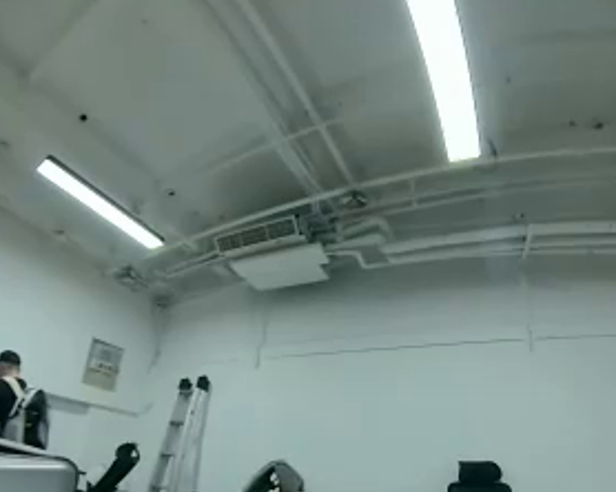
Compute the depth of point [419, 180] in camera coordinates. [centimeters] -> About 292.1 cm
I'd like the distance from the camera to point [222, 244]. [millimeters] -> About 3103 mm
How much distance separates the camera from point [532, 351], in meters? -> About 2.177 m
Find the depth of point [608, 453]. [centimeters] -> About 147.2 cm
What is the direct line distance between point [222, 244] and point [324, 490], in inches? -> About 92.0 in
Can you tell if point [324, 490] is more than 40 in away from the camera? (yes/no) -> Yes
